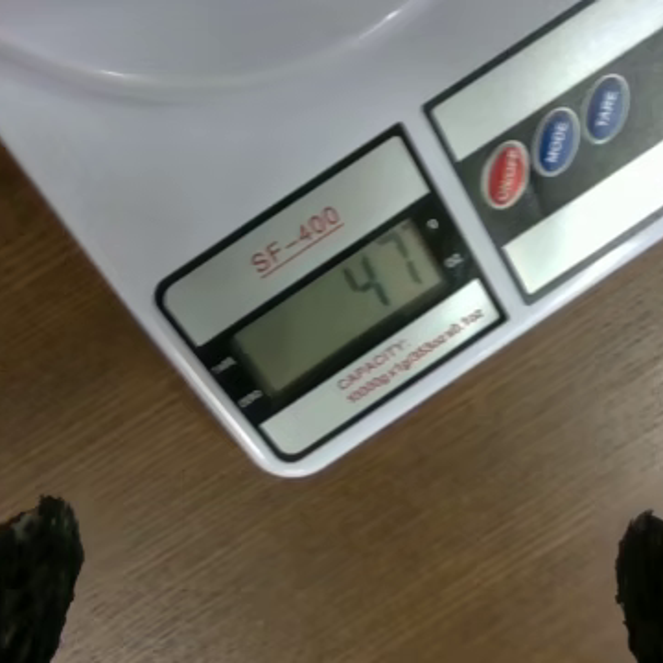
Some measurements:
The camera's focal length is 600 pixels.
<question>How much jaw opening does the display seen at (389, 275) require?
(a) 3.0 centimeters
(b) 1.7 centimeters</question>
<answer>b</answer>
